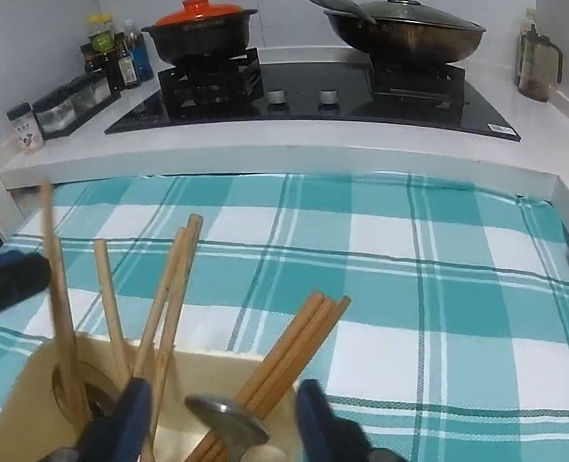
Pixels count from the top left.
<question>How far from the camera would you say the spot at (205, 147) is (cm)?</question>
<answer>Maybe 52.9 centimeters.</answer>
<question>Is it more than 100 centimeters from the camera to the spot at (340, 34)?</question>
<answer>no</answer>
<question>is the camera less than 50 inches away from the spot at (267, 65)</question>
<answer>yes</answer>
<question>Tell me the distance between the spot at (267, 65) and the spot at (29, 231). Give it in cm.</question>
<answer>Estimated: 69.2 centimeters.</answer>
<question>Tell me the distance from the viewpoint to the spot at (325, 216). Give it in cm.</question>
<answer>45.6 centimeters, roughly.</answer>
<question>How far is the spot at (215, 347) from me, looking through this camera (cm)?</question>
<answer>31.3 centimeters.</answer>
